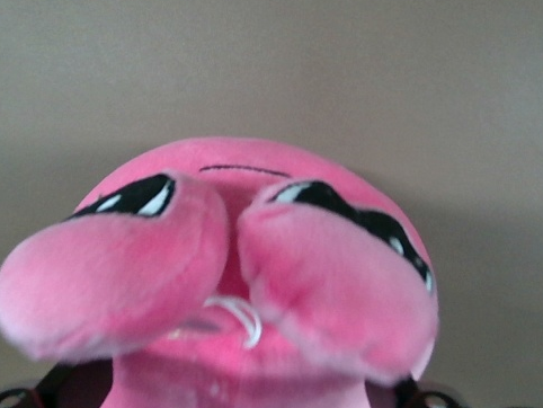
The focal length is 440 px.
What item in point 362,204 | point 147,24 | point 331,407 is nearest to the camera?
point 331,407

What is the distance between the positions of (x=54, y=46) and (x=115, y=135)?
0.221 feet

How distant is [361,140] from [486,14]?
104 millimetres

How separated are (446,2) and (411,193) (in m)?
0.12

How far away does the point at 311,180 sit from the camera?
128mm

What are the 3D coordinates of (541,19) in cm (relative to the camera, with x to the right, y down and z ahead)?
(15.9, -10.8, 24.9)

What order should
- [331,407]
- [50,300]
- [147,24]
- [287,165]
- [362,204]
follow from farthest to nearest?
[147,24], [362,204], [287,165], [331,407], [50,300]

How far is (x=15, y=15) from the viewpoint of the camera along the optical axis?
26.7 cm

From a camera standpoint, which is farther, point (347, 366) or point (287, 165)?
point (287, 165)

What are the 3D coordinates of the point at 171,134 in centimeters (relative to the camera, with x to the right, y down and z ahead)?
(-6.3, -4.4, 27.3)

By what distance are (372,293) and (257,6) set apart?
0.690 feet

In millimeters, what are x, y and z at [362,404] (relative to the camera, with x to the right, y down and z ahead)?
(32, 70, 155)

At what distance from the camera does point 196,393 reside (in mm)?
151

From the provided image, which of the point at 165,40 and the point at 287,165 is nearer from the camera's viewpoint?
the point at 287,165

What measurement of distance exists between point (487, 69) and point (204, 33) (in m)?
0.17

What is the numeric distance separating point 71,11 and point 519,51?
0.27 metres

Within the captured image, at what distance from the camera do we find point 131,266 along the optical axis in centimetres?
10.2

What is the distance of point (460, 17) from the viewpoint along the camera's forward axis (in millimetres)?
251

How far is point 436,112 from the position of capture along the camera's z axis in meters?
0.26

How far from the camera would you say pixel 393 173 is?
0.883ft

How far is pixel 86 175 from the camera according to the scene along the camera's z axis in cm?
28.1

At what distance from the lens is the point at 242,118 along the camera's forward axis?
0.27 m

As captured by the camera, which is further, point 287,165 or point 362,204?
point 362,204
